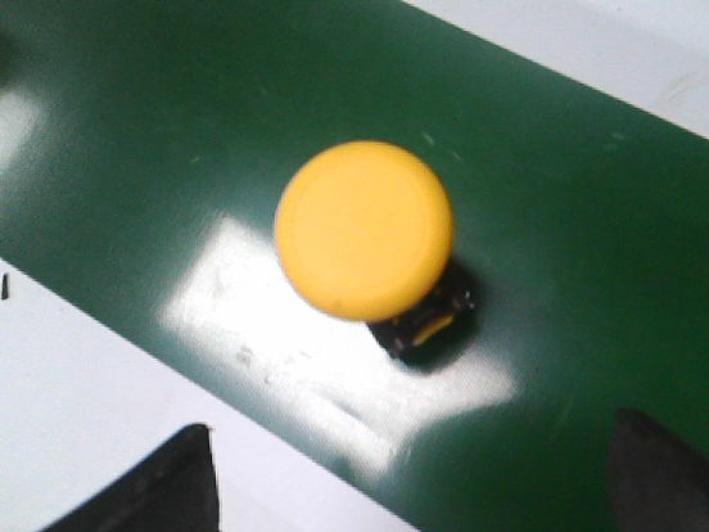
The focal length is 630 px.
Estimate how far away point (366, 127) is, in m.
0.218
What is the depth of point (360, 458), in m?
0.197
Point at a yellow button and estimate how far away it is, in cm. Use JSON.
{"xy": [364, 225], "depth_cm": 13.7}
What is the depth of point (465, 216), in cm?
20.8
